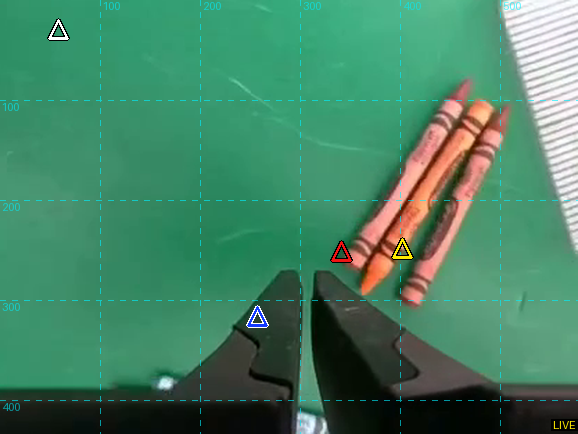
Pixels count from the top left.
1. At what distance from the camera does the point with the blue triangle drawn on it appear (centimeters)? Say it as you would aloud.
eight centimetres
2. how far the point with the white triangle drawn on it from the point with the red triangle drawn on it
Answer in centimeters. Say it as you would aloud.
fifteen centimetres
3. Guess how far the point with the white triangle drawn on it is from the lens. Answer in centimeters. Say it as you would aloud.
eighteen centimetres
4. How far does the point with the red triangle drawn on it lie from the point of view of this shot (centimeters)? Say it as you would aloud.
nineteen centimetres
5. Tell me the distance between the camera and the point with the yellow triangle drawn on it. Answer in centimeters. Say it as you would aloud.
nineteen centimetres
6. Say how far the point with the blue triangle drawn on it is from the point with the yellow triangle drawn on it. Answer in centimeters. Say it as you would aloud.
twelve centimetres
